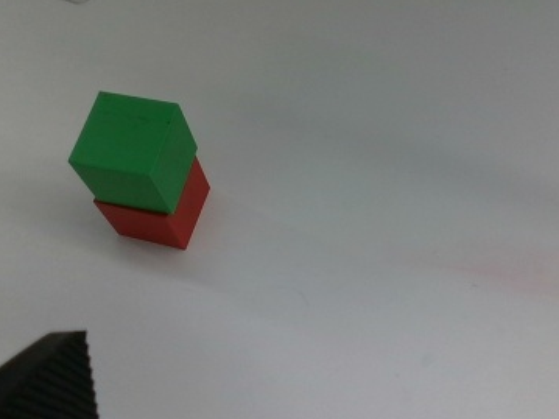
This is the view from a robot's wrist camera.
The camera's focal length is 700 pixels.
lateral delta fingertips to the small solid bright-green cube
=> Left 10.7 centimeters.
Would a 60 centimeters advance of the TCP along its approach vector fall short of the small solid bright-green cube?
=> No.
